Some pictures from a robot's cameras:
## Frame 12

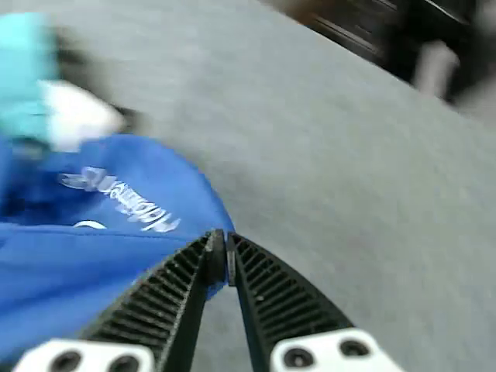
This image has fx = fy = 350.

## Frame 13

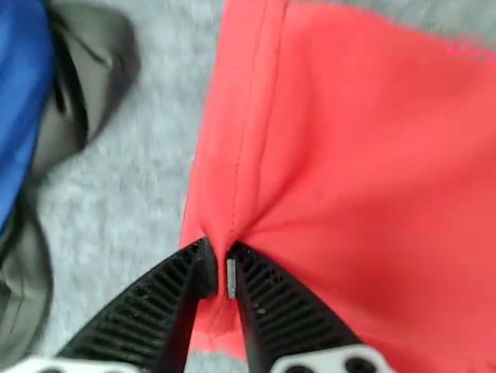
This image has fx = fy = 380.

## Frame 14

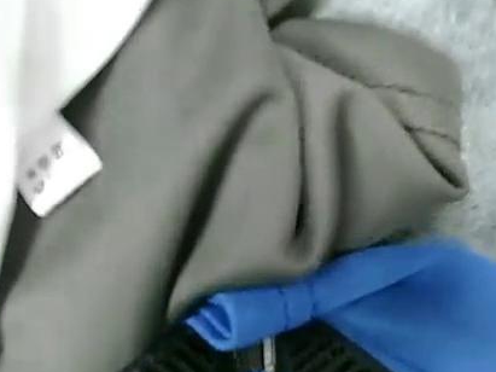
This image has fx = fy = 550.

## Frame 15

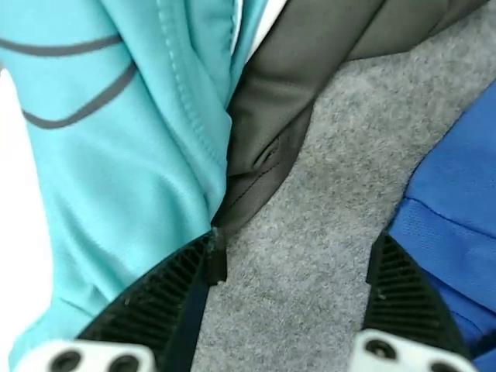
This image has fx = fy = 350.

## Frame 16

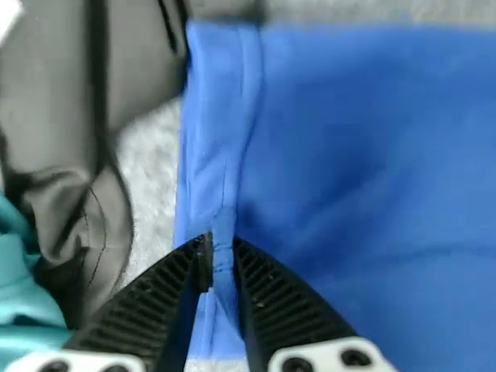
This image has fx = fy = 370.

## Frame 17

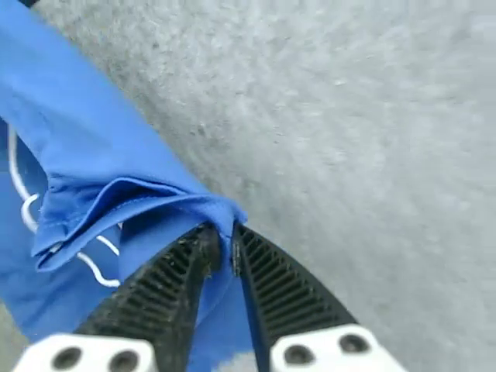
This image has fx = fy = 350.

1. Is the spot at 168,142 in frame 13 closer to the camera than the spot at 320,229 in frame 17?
Yes.
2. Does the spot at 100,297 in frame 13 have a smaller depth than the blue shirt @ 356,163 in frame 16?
No.
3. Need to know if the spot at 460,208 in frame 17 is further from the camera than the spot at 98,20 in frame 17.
Yes.
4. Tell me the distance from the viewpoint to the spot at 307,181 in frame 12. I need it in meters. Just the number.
0.365
